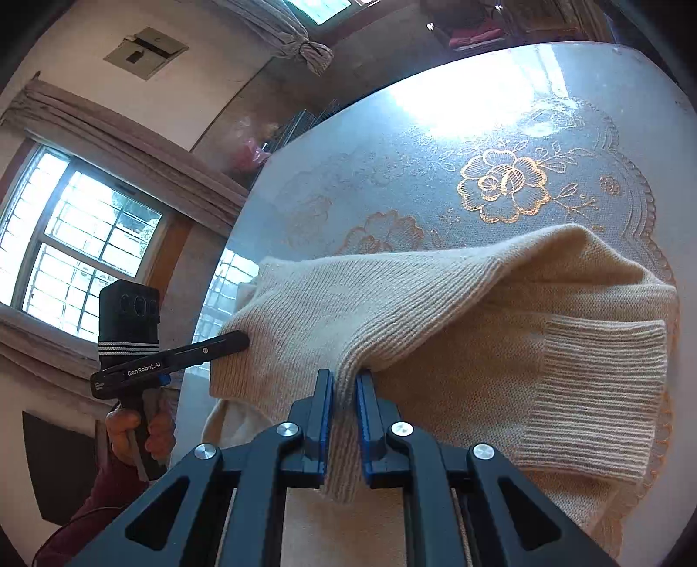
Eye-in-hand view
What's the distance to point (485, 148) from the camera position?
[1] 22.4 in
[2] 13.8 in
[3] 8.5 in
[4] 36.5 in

[3]

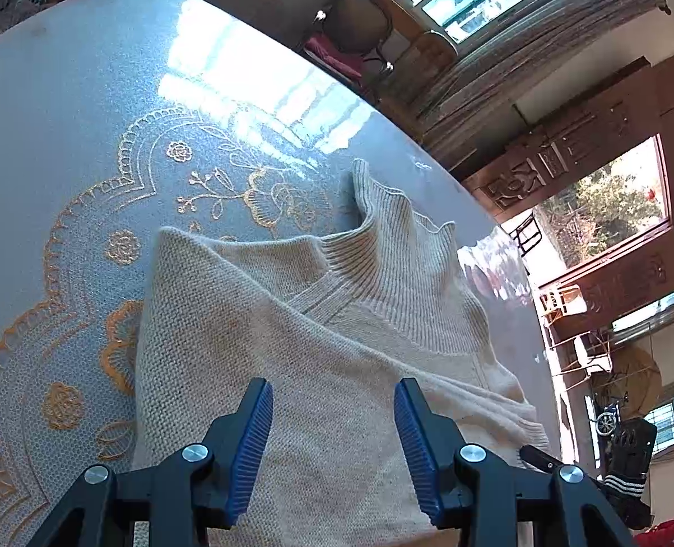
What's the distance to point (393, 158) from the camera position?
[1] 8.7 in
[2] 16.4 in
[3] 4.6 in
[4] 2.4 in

[2]

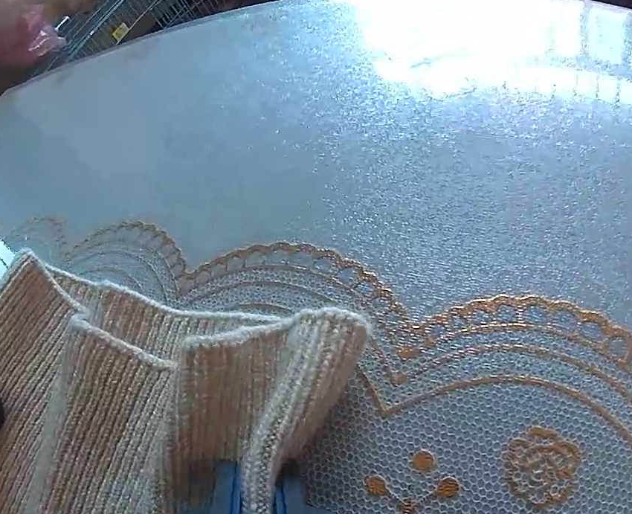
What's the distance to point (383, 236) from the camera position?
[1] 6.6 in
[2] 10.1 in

[1]

